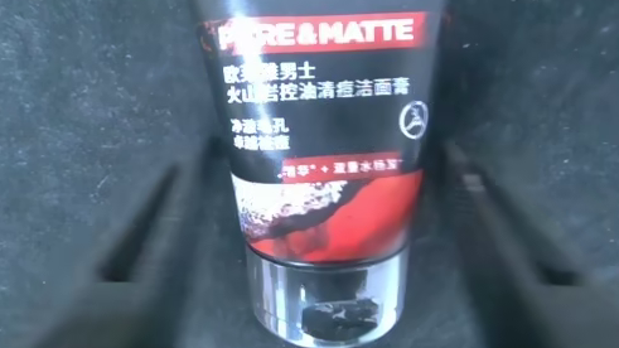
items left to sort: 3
pixel (x=618, y=255) vs the tube near (x=319, y=131), which is further away
pixel (x=618, y=255)
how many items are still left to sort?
3 items
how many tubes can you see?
just one
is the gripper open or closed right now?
it's open
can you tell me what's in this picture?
a black and red face wash tube with a clear cap at the bottom sits between two blurry gripper fingers, against a dark speckled surface.
